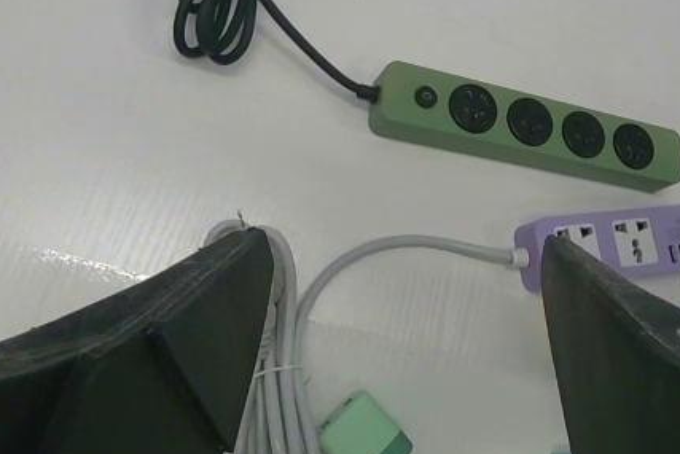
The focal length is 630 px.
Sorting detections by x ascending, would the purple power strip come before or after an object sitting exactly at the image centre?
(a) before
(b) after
b
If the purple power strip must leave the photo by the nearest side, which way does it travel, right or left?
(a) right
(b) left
a
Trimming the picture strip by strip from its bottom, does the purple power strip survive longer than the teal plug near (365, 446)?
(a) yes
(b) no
a
